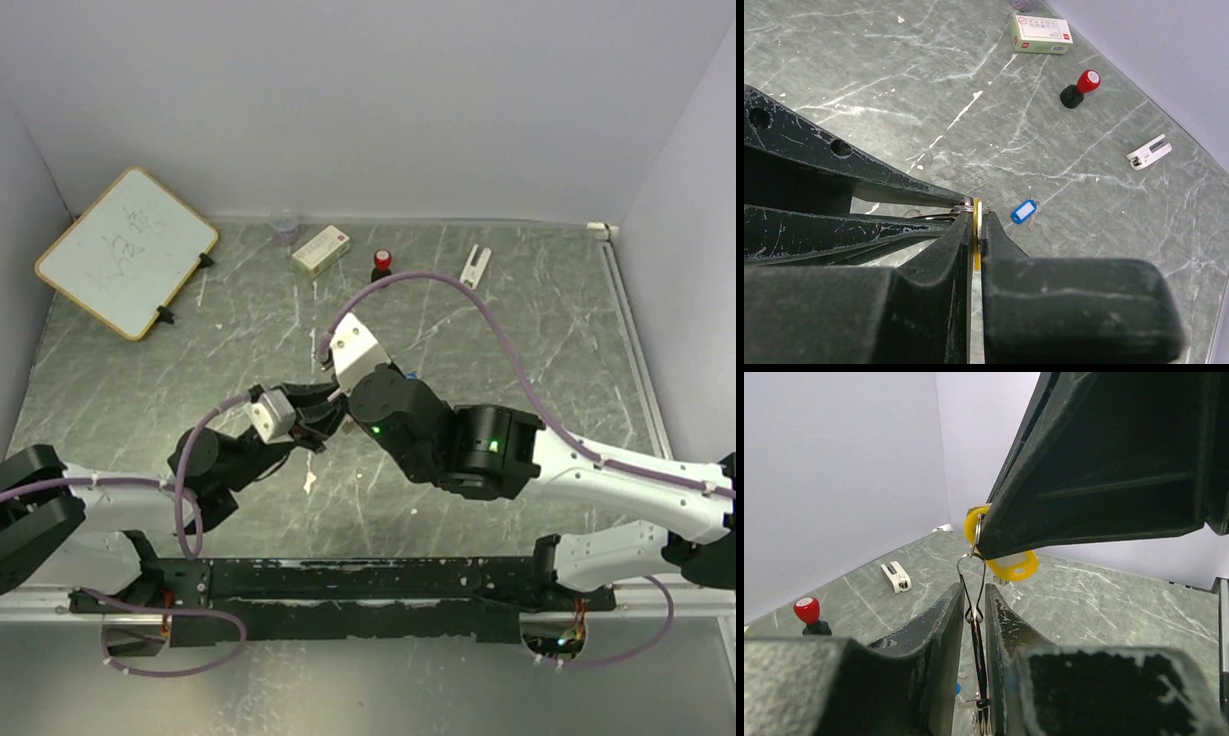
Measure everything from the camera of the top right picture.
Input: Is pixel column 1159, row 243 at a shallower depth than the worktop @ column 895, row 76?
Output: No
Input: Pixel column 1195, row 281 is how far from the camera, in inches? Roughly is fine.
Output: Around 22 in
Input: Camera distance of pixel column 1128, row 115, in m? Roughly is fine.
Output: Around 0.62 m
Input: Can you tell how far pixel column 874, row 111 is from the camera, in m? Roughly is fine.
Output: Around 0.43 m
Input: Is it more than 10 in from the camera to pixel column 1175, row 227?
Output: Yes
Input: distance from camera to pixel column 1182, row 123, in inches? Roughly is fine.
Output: Around 26 in
